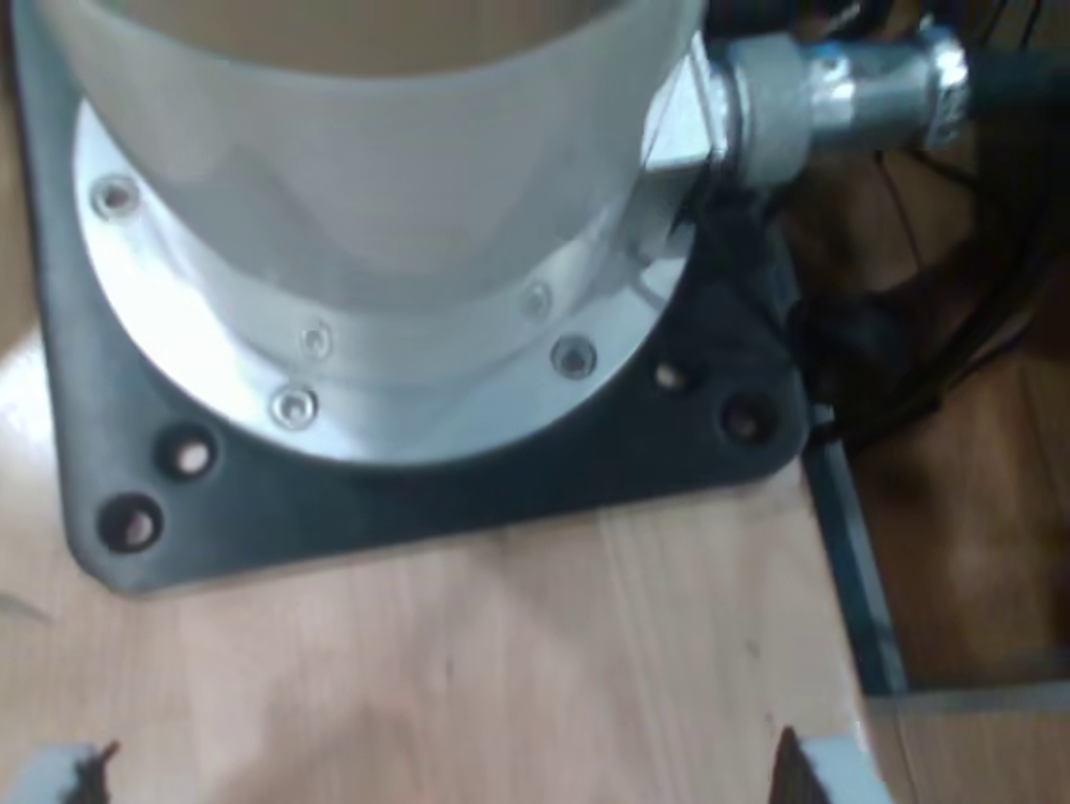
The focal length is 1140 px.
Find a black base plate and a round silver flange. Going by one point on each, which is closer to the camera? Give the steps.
Black base plate: at (145, 526), depth ≈ 22.6 cm
Round silver flange: at (438, 408), depth ≈ 19.7 cm
Compare the depths: 19.7 < 22.6
Closer: round silver flange
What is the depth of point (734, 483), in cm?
23.0
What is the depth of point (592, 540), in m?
0.23
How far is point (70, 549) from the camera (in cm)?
22.1
